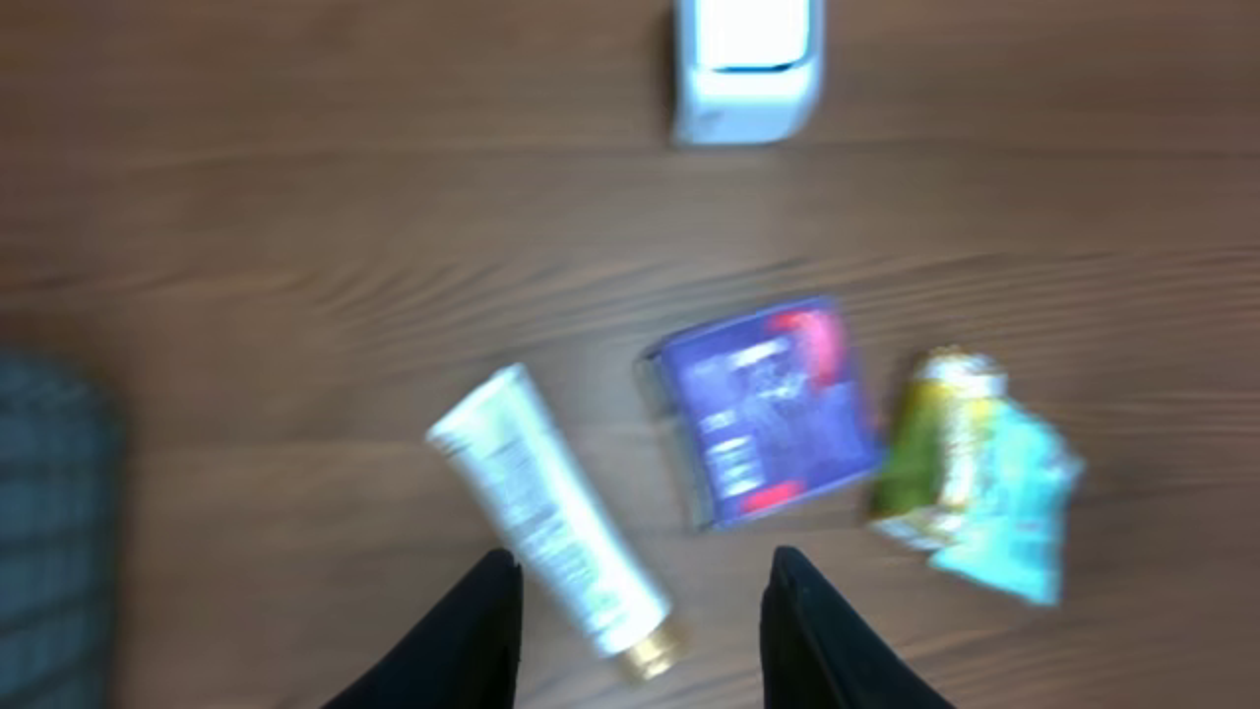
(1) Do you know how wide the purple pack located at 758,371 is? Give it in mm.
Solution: 124 millimeters
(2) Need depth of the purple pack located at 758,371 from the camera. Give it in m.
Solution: 0.413 meters
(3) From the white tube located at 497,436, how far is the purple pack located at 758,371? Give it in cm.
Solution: 17.6 centimeters
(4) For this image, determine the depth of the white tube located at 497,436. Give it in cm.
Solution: 42.1 centimeters
